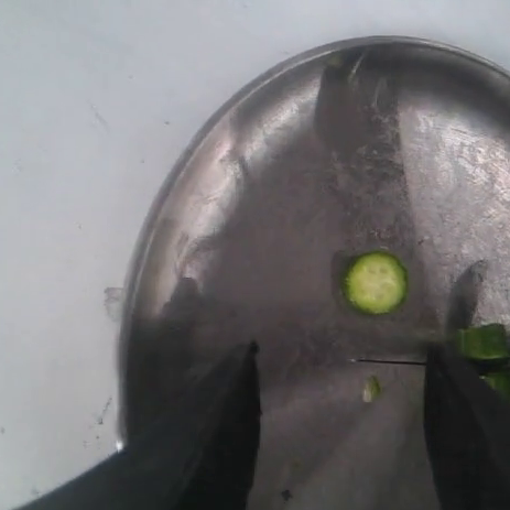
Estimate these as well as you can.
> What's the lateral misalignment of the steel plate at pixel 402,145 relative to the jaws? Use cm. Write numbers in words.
Three centimetres to the right
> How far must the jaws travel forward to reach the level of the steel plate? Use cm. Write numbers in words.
Thirteen centimetres
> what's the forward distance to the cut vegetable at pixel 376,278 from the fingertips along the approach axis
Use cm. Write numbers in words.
Eight centimetres
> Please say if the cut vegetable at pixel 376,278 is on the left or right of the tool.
Right
